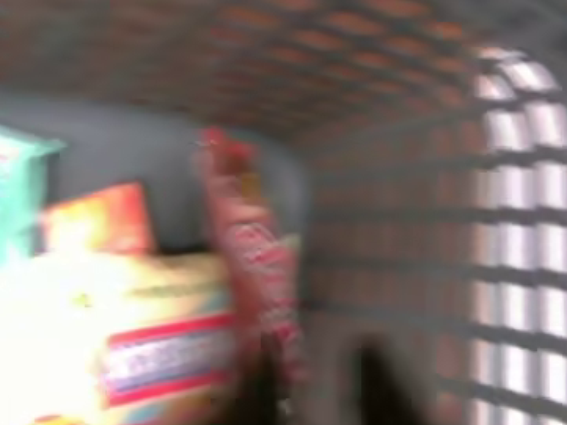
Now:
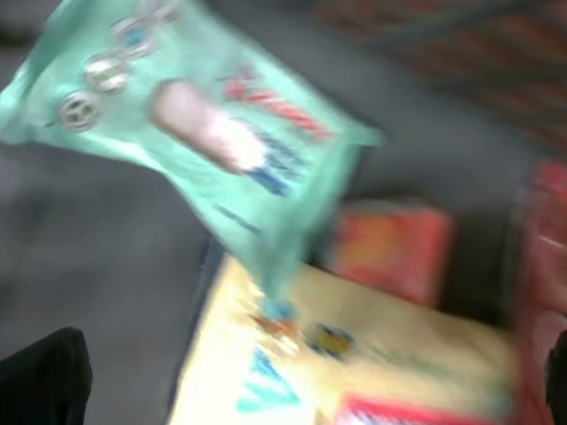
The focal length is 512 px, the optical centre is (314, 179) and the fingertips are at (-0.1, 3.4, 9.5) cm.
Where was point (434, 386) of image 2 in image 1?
[172, 305]
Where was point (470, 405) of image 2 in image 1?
[204, 307]
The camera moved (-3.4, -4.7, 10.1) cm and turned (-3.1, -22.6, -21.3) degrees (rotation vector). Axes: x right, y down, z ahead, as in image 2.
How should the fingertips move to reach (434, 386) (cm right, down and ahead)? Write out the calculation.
Match in image 1: (172, 305)
Lens distortion: small
Without the rotation = (172, 305) rotated by (3.1, 22.6, 21.3) degrees = (345, 251)
Disparity in y = 251 - 386 = -135 px
Pixels from centre = 251 - 179 = 72 px
Depth = (focal length * move down - pixels from centre * move ahead) / disparity = (512 * (-4.7) - 72 * 10.1) / (-135) = (-2406.4 - 727.2) / (-135) = -3133.6 / (-135) = 23.2 cm
Right of the camera = (x - centre x) * depth / focal length = (434 - 314) * 23.2 / 512 = 5.4 cm
Down from the camera = (y - centre y) * depth / focal length = (386 - 179) * 23.2 / 512 = 9.4 cm
From the fingertips = (right, down, depth) - fingertips = (5.4, 9.4, 23.2) - (-0.1, 3.4, 9.5) = (5.5, 6.0, 13.7) cm
Is that point where the fingertips would close? no
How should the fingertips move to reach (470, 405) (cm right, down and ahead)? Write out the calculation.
Match in image 1: (204, 307)
Lens distortion: small
Without the rotation = (204, 307) rotated by (3.1, 22.6, 21.3) degrees = (371, 266)
Disparity in y = 266 - 405 = -139 px
Pixels from centre = 266 - 179 = 87 px
Depth = (focal length * move down - pixels from centre * move ahead) / disparity = (512 * (-4.7) - 87 * 10.1) / (-139) = (-2406.4 - 878.7) / (-139) = -3285.1 / (-139) = 23.6 cm
Right of the camera ~ 7.3 cm
Down from the camera ~ 10.6 cm
From the fingertips = (right, down, depth) - fingertips = (7.3, 10.6, 23.6) - (-0.1, 3.4, 9.5) = (7.4, 7.2, 14.1) cm
Is that point where the fingertips would close? no
